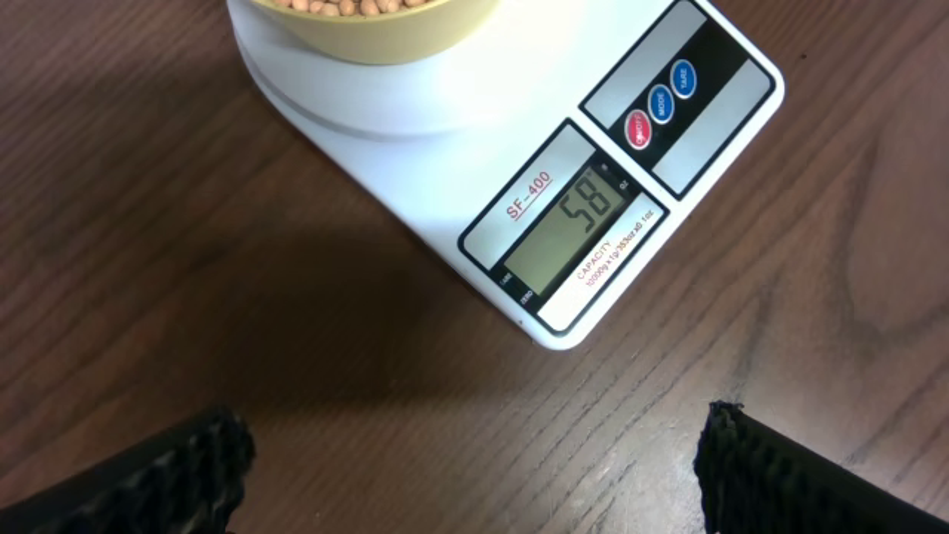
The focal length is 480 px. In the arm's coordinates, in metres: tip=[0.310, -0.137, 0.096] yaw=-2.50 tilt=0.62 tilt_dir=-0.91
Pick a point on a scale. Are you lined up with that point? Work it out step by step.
Scale: at (541, 143)
Spot straight below the gripper: (480, 392)
Gap right in the image ≈ 0.024 m
Gap up in the image ≈ 0.097 m
Image right, in the arm's axes = (cos(yaw), sin(yaw)) = (cos(-2.50), sin(-2.50)) = (-0.801, -0.598)
Image up, in the arm's axes = (-sin(yaw), cos(yaw)) = (0.598, -0.801)
Move = gap right × image right + gap up × image up = 0.024 × (-0.801, -0.598) + 0.097 × (0.598, -0.801) = (0.039, -0.092) m
New position = tip + move = (0.310, -0.137) + (0.039, -0.092) = (0.349, -0.229) m
Distance to move = √(0.039² + (-0.092)²) = 0.100 m
Lined up (within 0.02 m)? 0.100 ≥ 0.02, so no
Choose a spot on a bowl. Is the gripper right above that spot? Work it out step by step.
Bowl: at (396, 37)
Spot straight below the gripper: (480, 392)
Gap right in the image ≈ -0.024 m
Gap up in the image ≈ 0.109 m
Image right, in the arm's axes = (cos(yaw), sin(yaw)) = (cos(-2.50), sin(-2.50)) = (-0.801, -0.598)
Image up, in the arm's axes = (-sin(yaw), cos(yaw)) = (0.598, -0.801)
Move = gap right × image right + gap up × image up = -0.024 × (-0.801, -0.598) + 0.109 × (0.598, -0.801) = (0.084, -0.073) m
New position = tip + move = (0.310, -0.137) + (0.084, -0.073) = (0.394, -0.210) m
Distance to move = √(0.084² + (-0.073)²) = 0.111 m
Lined up (within 0.02 m)? 0.111 ≥ 0.02, so no
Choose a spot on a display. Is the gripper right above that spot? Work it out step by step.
Display: at (587, 205)
Spot straight below the gripper: (480, 392)
Gap right in the image ≈ 0.042 m
Gap up in the image ≈ 0.072 m
Image right, in the arm's axes = (cos(yaw), sin(yaw)) = (cos(-2.50), sin(-2.50)) = (-0.801, -0.598)
Image up, in the arm's axes = (-sin(yaw), cos(yaw)) = (0.598, -0.801)
Move = gap right × image right + gap up × image up = 0.042 × (-0.801, -0.598) + 0.072 × (0.598, -0.801) = (0.009, -0.083) m
New position = tip + move = (0.310, -0.137) + (0.009, -0.083) = (0.319, -0.220) m
Distance to move = √(0.009² + (-0.083)²) = 0.083 m
Lined up (within 0.02 m)? 0.083 ≥ 0.02, so no
